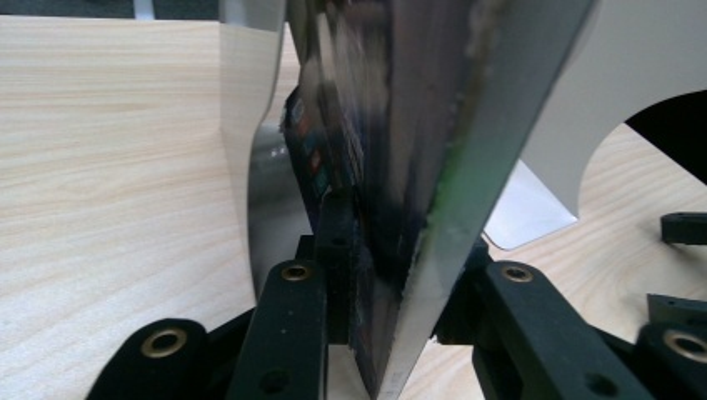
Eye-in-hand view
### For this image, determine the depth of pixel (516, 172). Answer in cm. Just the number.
28.2

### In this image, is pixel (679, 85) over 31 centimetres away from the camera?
no

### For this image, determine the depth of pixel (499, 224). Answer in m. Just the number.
0.244

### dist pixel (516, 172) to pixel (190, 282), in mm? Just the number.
240

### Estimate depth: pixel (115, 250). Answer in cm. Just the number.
16.7

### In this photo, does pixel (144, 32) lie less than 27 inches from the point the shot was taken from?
yes

